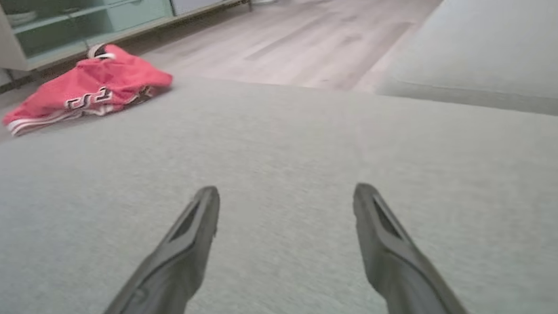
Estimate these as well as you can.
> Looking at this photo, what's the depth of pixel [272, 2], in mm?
approximately 3365 mm
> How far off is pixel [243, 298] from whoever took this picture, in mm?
approximately 204 mm
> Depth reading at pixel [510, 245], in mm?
approximately 204 mm
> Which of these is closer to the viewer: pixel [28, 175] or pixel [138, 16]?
pixel [28, 175]
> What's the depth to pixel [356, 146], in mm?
approximately 316 mm
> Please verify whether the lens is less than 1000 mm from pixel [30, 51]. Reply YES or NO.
NO
